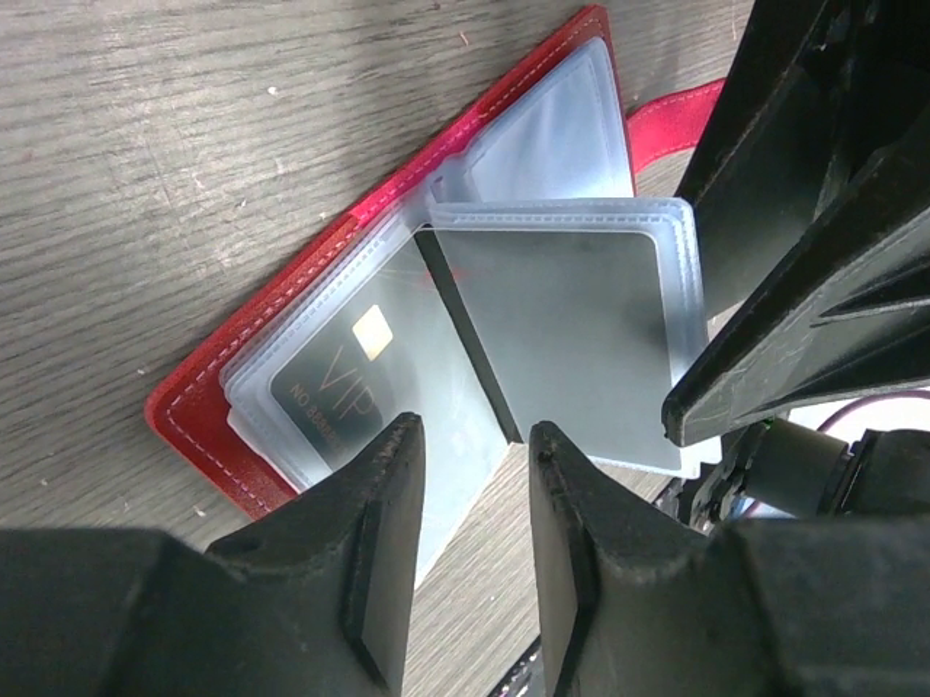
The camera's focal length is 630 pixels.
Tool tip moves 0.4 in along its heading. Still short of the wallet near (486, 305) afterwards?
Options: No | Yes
Yes
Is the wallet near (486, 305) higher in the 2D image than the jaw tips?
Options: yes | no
yes
